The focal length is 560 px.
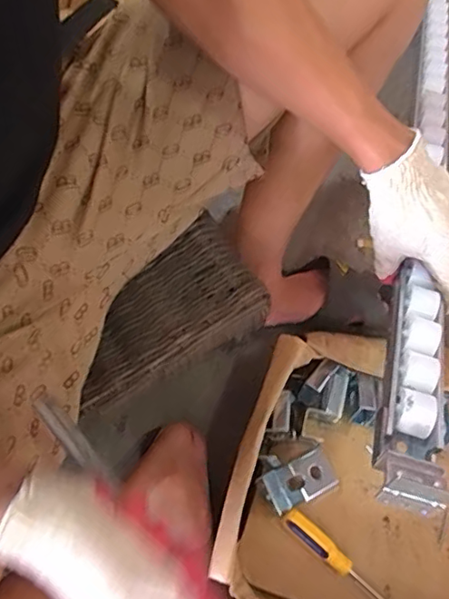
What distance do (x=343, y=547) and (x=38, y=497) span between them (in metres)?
0.404

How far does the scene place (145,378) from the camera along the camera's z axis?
545 millimetres

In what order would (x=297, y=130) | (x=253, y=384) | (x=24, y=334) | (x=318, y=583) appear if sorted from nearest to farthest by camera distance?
1. (x=24, y=334)
2. (x=297, y=130)
3. (x=318, y=583)
4. (x=253, y=384)

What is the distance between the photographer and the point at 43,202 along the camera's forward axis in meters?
0.449

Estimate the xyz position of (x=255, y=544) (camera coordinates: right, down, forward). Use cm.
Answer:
(3.5, 27.4, 63.3)

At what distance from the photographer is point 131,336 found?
564mm

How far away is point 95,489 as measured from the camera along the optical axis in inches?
14.46

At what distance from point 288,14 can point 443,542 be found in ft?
1.861

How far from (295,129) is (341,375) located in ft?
0.913

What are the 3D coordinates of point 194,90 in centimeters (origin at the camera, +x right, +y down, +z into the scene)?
(-2.6, -18.1, 48.5)

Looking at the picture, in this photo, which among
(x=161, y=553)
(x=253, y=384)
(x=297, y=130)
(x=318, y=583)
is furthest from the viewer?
(x=253, y=384)

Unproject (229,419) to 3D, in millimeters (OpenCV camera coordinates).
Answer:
(6, 154, 727)

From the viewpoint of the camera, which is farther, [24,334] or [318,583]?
[318,583]

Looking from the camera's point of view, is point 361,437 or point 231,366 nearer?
point 361,437

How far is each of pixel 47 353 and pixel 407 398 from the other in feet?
0.956

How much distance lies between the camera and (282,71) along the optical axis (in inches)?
16.97

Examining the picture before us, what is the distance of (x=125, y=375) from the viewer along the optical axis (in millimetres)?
544

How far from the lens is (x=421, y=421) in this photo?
42.7 centimetres

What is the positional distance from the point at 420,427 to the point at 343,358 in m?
0.213

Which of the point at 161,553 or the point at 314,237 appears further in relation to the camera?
the point at 314,237

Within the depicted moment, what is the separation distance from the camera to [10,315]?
450 mm

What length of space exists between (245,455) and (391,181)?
32.3 cm

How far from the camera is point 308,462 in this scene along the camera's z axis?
629 millimetres
